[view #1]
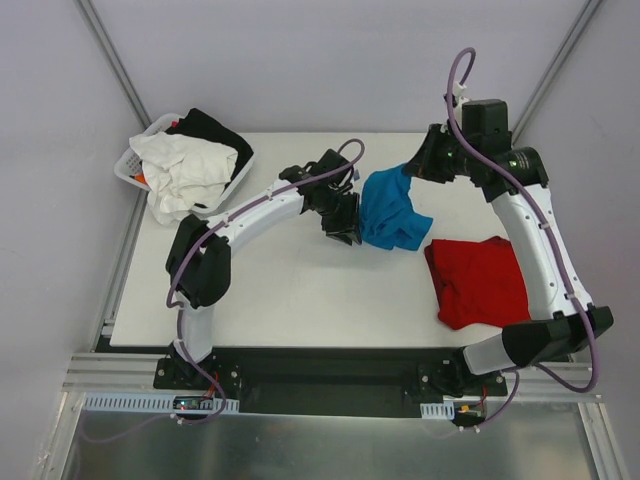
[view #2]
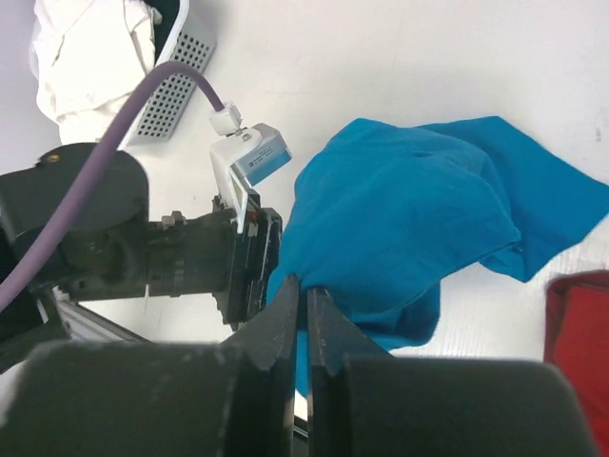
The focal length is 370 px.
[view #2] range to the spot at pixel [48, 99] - 58 centimeters
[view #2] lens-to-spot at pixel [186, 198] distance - 62 centimeters
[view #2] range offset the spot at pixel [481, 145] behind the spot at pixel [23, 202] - 22 centimeters
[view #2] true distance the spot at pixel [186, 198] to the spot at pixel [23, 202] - 45 centimeters
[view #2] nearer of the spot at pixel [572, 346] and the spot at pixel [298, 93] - the spot at pixel [572, 346]
